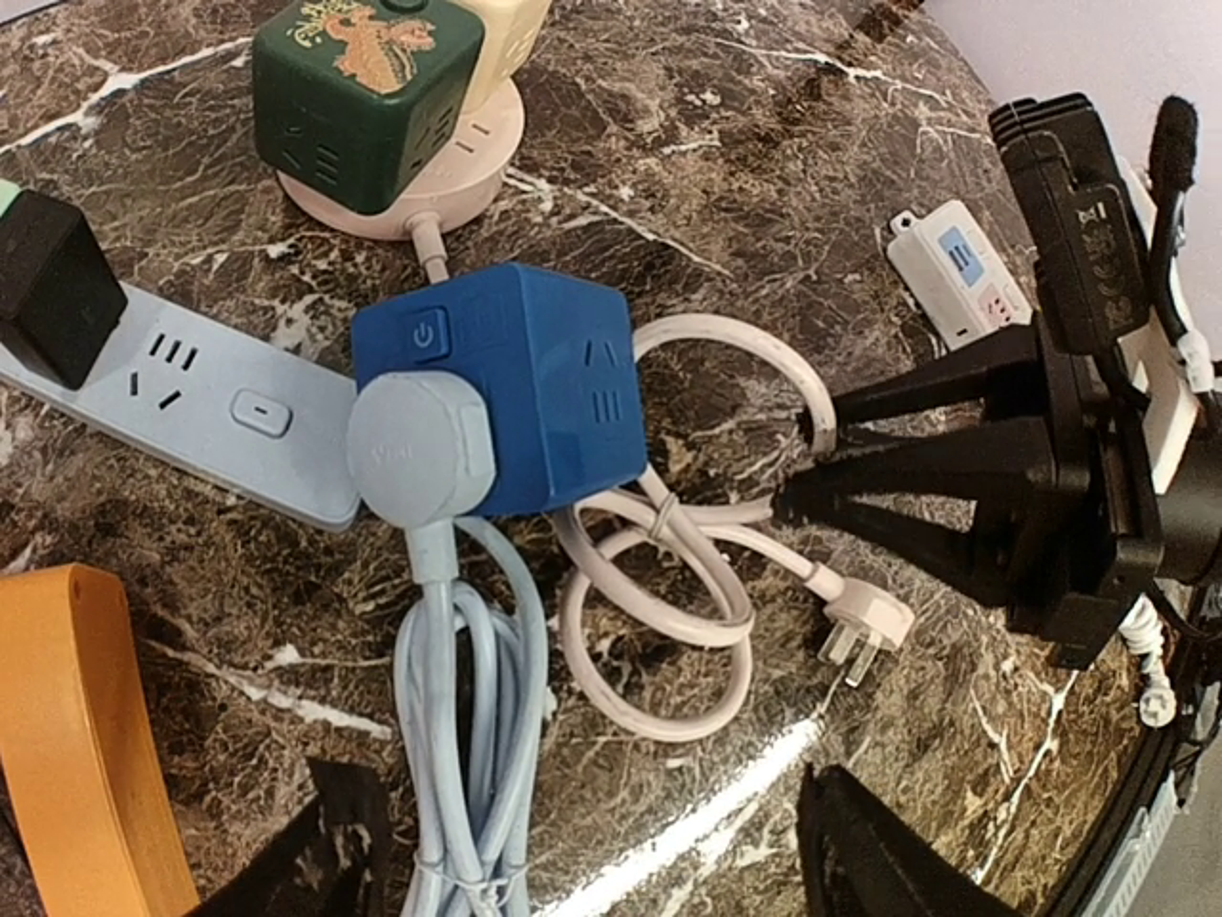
Q1. If a lamp at the camera lit two equally pale objects, which would get less light, the round white plug at (x=461, y=182) or the grey-white plug at (x=422, y=459)? Return JSON.
A1. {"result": "the round white plug"}

Q2. Rebuilding this photo as paper cutout layers, should the grey-white plug at (x=422, y=459) be placed in front of the round white plug at (x=461, y=182)? Return JSON.
A2. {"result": "yes"}

Q3. From the point of view of a person staring straight into this camera, is the grey-white plug at (x=422, y=459) toward their left or right? Return JSON.
A3. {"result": "right"}

